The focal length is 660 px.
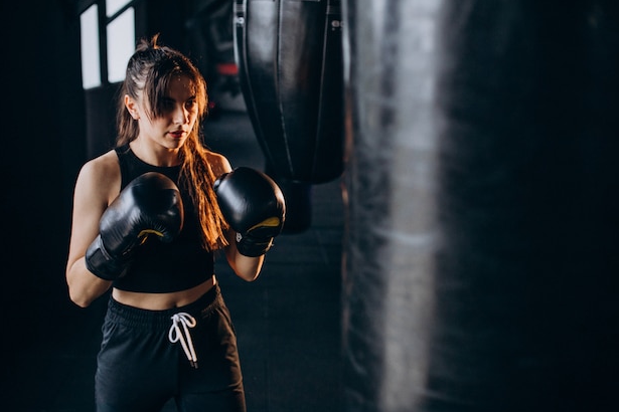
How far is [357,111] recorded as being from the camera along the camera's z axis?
95 centimetres

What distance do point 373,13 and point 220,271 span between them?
4.04 m

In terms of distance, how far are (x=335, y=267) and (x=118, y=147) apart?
3.50 m

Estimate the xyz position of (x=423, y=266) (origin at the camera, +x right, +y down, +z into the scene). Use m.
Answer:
(0.15, 0.08, 0.88)

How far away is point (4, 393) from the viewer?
2.83 metres

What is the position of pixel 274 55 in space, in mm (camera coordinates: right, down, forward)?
(-137, -586, 2584)

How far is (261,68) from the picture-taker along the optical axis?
8.64 feet

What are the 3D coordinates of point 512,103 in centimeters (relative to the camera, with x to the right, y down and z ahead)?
(25, -13, 82)

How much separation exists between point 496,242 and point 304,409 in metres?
2.15

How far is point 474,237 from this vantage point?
85 cm

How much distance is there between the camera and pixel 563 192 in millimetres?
846

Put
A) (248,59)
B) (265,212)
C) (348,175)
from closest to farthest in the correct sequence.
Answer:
(348,175)
(265,212)
(248,59)

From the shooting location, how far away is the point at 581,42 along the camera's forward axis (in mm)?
822

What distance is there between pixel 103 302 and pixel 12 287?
90cm

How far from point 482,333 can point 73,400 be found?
2377 millimetres

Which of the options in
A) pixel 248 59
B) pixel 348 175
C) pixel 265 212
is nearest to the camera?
pixel 348 175

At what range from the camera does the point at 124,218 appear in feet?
4.51

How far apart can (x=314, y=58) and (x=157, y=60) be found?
1.15 meters

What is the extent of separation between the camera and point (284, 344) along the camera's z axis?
3.54 meters

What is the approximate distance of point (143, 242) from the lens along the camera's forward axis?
148cm

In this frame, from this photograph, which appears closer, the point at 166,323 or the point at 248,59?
the point at 166,323

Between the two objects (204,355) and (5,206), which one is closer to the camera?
(204,355)

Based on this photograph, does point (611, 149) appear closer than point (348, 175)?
Yes
